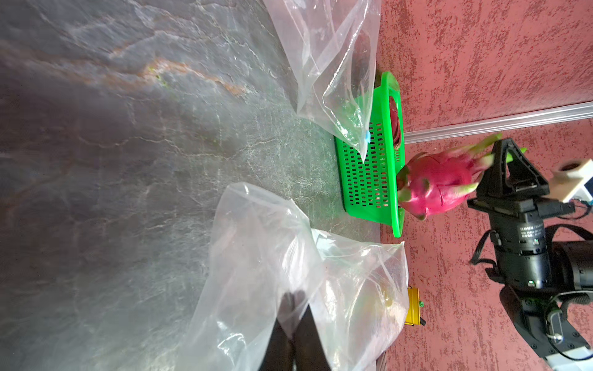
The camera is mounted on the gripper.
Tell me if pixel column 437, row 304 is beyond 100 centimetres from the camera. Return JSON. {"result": false}
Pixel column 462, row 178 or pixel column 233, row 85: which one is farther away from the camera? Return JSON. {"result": "pixel column 462, row 178"}
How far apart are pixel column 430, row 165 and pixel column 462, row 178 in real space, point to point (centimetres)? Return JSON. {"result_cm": 4.8}
